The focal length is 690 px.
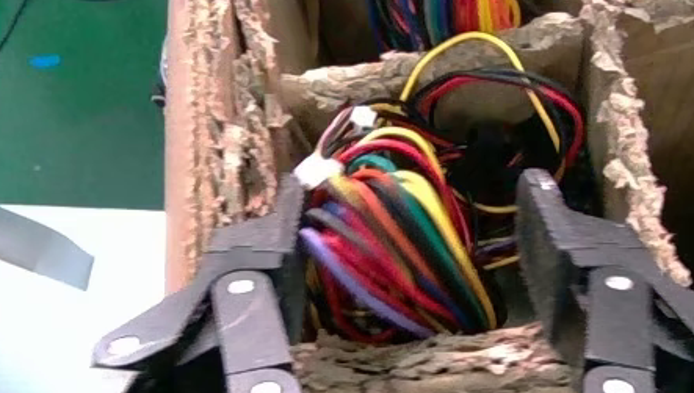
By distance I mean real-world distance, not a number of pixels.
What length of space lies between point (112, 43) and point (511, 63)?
153.4 cm

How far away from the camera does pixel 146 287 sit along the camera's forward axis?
963mm

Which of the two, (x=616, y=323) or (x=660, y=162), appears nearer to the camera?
(x=616, y=323)

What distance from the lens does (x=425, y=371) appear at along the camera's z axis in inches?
5.50

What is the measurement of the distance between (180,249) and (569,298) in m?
0.085

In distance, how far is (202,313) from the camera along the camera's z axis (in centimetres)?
11.8

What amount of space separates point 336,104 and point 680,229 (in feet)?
0.717

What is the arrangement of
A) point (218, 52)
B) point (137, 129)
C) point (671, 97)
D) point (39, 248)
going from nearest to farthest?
1. point (218, 52)
2. point (671, 97)
3. point (39, 248)
4. point (137, 129)

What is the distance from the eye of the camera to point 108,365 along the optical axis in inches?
4.13

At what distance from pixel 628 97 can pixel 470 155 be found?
0.050 metres

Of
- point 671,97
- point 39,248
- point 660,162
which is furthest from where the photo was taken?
point 39,248

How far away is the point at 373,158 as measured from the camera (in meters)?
0.172

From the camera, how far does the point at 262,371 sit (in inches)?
3.94

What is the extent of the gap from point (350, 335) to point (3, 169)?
5.109 ft

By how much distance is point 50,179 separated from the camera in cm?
147.9

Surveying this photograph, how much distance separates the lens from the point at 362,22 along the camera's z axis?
0.906 feet

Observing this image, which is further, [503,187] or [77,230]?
[77,230]

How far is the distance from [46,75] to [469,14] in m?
1.595

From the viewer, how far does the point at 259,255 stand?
131 millimetres

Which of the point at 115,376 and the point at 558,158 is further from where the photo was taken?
the point at 558,158

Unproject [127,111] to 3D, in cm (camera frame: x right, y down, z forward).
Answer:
(-47.2, -18.3, 148.8)

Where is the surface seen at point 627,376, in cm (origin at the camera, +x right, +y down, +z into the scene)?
(4.0, 2.6, 9.6)

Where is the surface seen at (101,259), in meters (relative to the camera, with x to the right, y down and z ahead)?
(-0.352, 0.090, 0.994)
